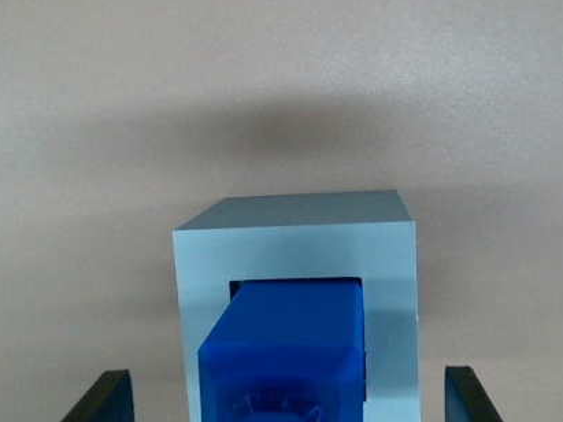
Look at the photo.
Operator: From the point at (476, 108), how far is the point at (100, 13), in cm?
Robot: about 19.6 centimetres
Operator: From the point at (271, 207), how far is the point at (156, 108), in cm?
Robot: about 8.6 centimetres
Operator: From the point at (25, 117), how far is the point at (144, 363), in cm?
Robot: about 14.7 centimetres
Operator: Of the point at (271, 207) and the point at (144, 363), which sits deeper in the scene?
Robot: the point at (144, 363)
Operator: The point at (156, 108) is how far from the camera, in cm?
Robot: about 27.6 centimetres
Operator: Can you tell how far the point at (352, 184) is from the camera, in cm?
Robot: about 26.8 centimetres
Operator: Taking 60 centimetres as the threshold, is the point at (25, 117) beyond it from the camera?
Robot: no
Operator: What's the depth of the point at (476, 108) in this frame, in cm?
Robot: about 25.4 centimetres
